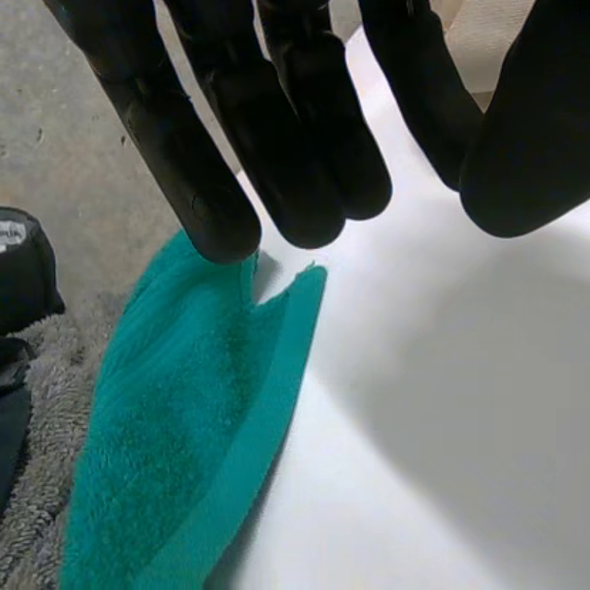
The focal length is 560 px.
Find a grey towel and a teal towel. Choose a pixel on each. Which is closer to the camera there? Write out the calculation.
Grey towel: at (22, 560), depth ≈ 18.4 cm
Teal towel: at (201, 373), depth ≈ 23.1 cm
Compare the depths: 18.4 < 23.1
Answer: grey towel
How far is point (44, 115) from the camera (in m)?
0.477
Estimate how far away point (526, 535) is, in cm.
13.0
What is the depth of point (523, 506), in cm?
13.5
